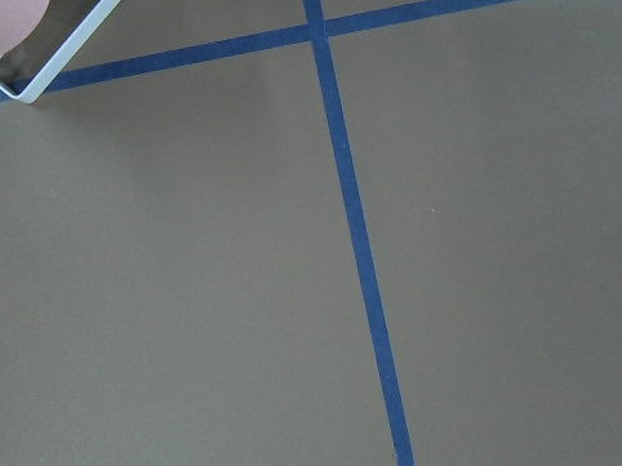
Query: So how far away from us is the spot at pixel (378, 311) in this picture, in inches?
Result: 13.8 inches.
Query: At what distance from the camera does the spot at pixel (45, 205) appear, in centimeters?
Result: Around 35.5 centimeters.
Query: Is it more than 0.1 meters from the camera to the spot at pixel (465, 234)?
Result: Yep.
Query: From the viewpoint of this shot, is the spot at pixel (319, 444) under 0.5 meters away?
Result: Yep.
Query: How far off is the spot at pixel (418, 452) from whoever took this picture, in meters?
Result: Roughly 0.350 meters.
